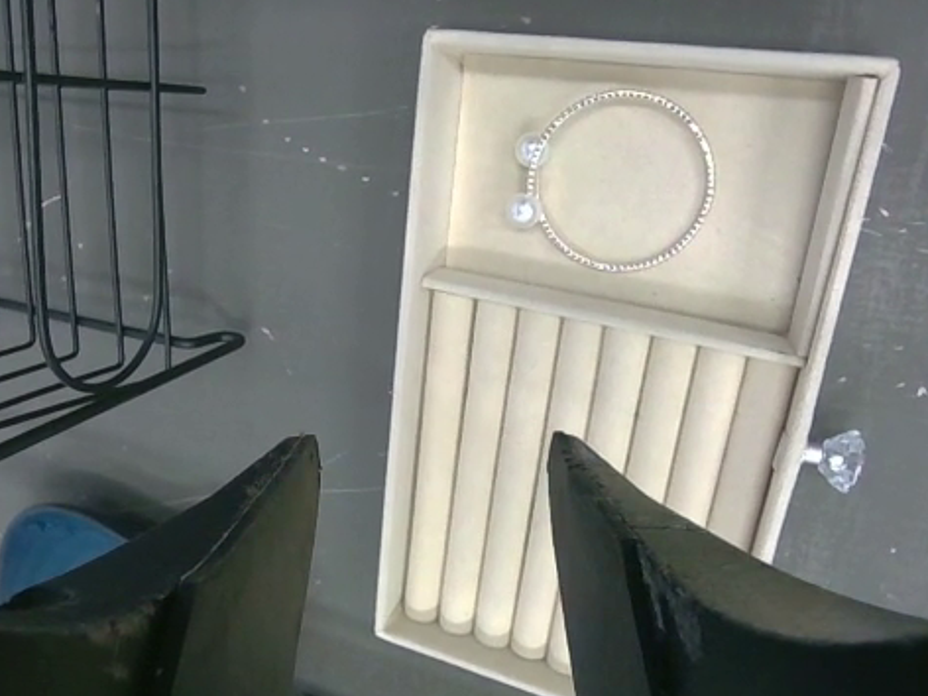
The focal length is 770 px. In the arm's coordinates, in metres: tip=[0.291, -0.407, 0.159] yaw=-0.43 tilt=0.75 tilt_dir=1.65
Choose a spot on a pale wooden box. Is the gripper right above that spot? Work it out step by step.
Pale wooden box: pixel (683, 366)
Going straight down, the gripper lands at: (587, 334)
Gap right in the picture ≈ 0.031 m
Gap up in the picture ≈ -0.008 m
Picture right, in the arm's axes = (cos(yaw), sin(yaw)) = (cos(-0.43), sin(-0.43)) = (0.909, -0.417)
Picture up, in the arm's axes = (-sin(yaw), cos(yaw)) = (0.417, 0.909)
Move = gap right · picture right + gap up · picture up = 0.031 · (0.909, -0.417) + (-0.008) · (0.417, 0.909) = (0.025, -0.020) m
Target = tip + move = (0.291, -0.407) + (0.025, -0.020) = (0.316, -0.427) m
Length of the move = √(0.025² + (-0.020)²) = 0.032 m
Lined up (within 0.02 m)? 0.032 ≥ 0.02, so no
